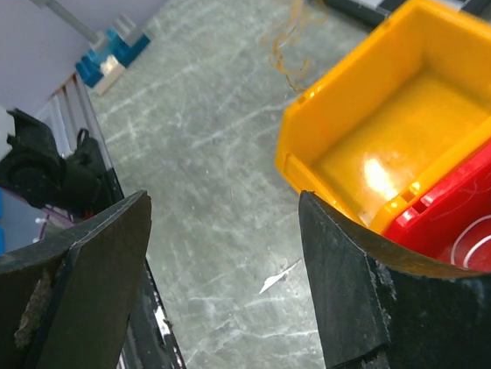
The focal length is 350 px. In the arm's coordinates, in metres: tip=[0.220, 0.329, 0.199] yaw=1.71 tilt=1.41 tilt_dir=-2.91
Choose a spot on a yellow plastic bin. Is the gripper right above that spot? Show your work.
Yellow plastic bin: pixel (417, 97)
Going straight down, the gripper lands at: (341, 272)
Gap right in the picture ≈ 0.092 m
Gap up in the picture ≈ 0.146 m
Picture right, in the arm's axes = (cos(yaw), sin(yaw)) = (cos(1.71), sin(1.71)) = (-0.139, 0.990)
Picture up, in the arm's axes = (-sin(yaw), cos(yaw)) = (-0.990, -0.139)
Move = gap right × picture right + gap up × picture up = 0.092 × (-0.139, 0.990) + 0.146 × (-0.990, -0.139) = (-0.157, 0.071) m
Target = tip + move = (0.220, 0.329) + (-0.157, 0.071) = (0.063, 0.400) m
Length of the move = √((-0.157)² + 0.071²) = 0.172 m
Lined up (within 0.02 m)? 0.172 ≥ 0.02, so no
